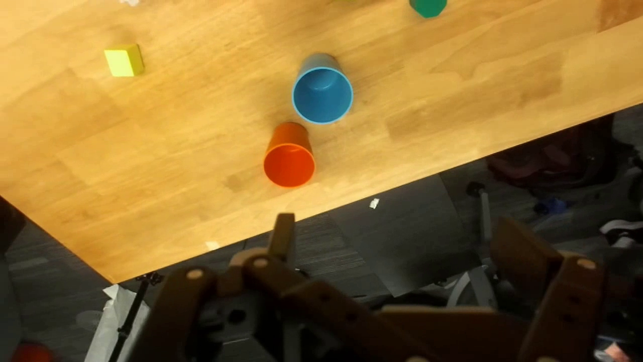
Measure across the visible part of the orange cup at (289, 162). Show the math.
Actual size: about 9.9 cm
Edges: (289, 122), (289, 187)
Apparent size = 187 - 122 = 65 px
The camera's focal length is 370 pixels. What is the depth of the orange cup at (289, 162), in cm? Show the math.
Distance from the camera = focal length * actual size / apparent size = 370 * 9.9 / 65 = 56.4 cm
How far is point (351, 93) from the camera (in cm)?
45.7
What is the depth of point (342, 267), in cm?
188.4
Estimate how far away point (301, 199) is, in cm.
66.8
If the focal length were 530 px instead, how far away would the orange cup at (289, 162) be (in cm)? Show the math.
Distance from the camera = focal length * actual size / apparent size = 530 * 9.9 / 65 = 80.7 cm
